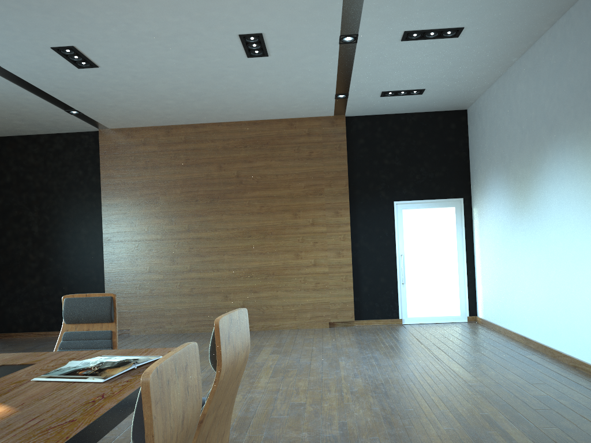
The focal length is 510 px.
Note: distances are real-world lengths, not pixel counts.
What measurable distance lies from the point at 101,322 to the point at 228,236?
217 inches

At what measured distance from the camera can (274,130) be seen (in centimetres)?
903

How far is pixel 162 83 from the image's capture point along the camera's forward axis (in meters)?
6.94

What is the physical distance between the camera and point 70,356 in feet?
9.83

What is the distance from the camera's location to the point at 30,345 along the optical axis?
27.6 feet

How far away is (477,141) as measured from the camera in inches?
334

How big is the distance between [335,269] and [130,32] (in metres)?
5.09

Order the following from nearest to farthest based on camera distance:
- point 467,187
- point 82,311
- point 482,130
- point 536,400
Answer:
point 82,311 → point 536,400 → point 482,130 → point 467,187

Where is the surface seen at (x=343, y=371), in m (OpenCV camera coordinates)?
(0.53, 1.41, 5.68)

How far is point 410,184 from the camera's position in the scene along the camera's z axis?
8.99 metres

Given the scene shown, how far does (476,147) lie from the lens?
8526 millimetres

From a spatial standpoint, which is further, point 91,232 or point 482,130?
point 91,232

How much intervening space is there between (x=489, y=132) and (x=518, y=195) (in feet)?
4.94

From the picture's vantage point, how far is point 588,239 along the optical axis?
5.05 meters

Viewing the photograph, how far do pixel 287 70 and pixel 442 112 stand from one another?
11.7ft

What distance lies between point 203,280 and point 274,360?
10.1 ft

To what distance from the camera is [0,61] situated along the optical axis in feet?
19.5

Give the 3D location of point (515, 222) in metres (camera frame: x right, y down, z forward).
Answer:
(2.99, -0.30, 6.95)

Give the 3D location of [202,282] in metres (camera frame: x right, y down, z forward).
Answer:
(-1.65, 0.67, 9.07)

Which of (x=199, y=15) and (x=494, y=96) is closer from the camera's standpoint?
(x=199, y=15)

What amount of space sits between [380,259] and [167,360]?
8.03 m

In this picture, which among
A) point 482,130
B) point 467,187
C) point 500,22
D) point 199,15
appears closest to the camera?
point 199,15

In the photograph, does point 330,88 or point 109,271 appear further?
point 109,271
